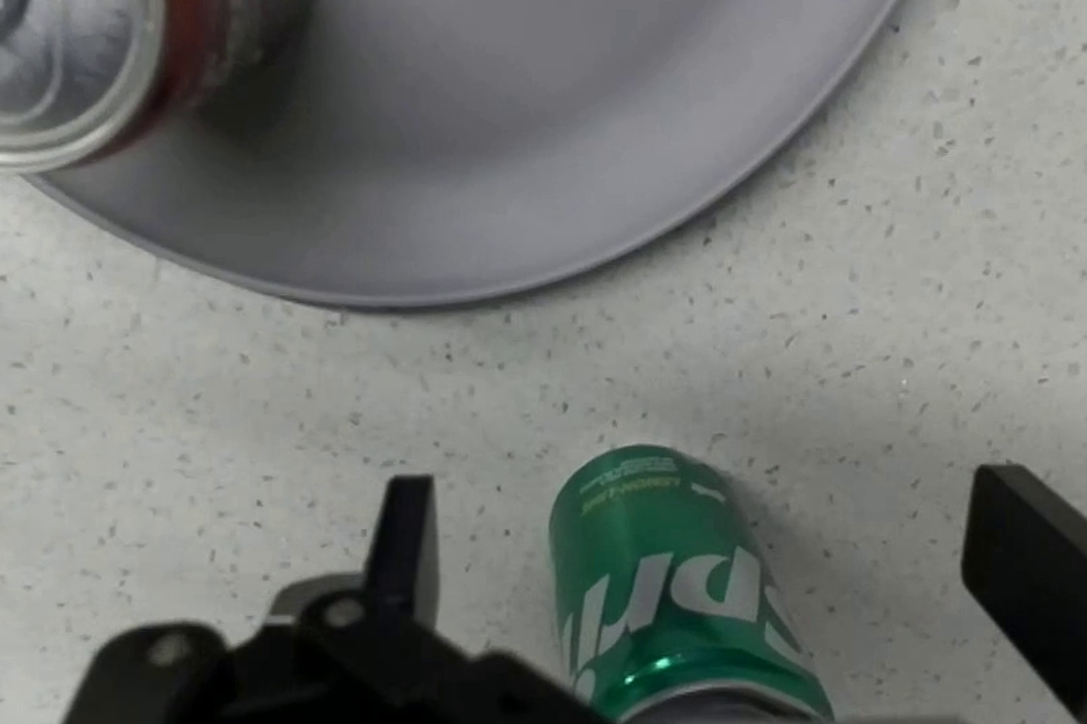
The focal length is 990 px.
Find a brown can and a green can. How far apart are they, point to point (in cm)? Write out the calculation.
Brown can: at (23, 35), depth ≈ 14.1 cm
Green can: at (673, 628), depth ≈ 21.3 cm
Difference across the image ≈ 14.4 cm
Depth difference = 21.3 − 14.1 = 7.2 cm
Distance = √(difference across the image² + depth difference²) = √(14.4² + 7.2²) = 16.1 cm
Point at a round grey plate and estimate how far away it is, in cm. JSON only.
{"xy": [546, 76], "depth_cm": 24.8}
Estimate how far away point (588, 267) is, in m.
0.256
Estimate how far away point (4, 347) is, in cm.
27.5
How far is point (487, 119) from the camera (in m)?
0.252
